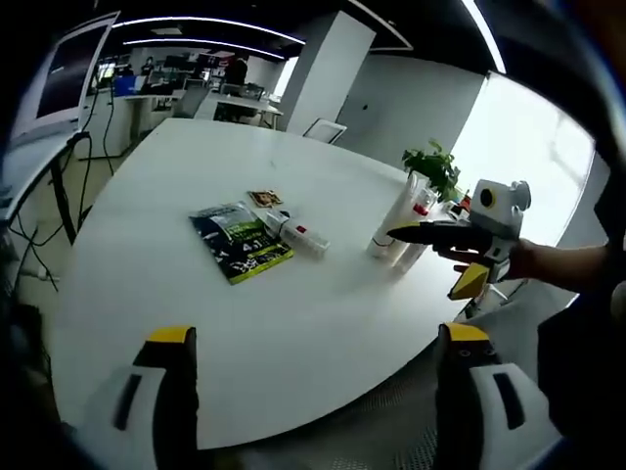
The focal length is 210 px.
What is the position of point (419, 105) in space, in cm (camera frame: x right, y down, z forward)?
(151.5, -189.5, 232.8)

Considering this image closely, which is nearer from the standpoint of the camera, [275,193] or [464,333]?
[464,333]

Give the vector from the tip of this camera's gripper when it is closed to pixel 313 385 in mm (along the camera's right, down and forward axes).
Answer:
(-1, 110, 51)

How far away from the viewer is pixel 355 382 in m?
0.191

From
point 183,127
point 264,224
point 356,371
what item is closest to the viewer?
point 356,371

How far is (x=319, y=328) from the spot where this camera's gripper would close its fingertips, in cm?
13.3

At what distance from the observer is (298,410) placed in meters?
0.147

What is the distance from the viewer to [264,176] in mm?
519

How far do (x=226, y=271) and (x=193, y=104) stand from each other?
78.91 inches

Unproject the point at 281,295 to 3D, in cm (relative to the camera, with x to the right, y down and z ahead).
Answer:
(-4.6, 8.0, 25.9)

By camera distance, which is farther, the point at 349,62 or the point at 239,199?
the point at 349,62

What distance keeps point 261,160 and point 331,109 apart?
2724 millimetres

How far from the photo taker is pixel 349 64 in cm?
225.0

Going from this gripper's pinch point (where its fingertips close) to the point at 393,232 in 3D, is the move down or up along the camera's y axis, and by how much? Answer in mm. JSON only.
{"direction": "up", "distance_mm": 52}

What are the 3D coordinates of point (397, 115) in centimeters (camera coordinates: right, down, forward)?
(126.1, -184.4, 264.0)

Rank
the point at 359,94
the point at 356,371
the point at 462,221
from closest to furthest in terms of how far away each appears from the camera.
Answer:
the point at 356,371
the point at 462,221
the point at 359,94

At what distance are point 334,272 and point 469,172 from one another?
102.73 inches

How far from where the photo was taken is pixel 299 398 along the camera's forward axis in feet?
0.523

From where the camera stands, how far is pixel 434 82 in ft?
6.677

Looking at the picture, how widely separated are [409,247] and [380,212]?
0.258 metres

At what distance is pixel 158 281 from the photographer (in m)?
0.193

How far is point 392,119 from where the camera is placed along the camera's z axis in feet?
8.933

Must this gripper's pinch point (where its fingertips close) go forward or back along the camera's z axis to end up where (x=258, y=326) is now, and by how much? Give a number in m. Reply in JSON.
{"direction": "forward", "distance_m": 0.086}

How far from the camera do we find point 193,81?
8.313ft

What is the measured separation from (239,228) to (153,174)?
274 mm

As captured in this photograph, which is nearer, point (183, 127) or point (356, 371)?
point (356, 371)

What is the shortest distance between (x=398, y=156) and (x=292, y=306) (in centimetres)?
304.1
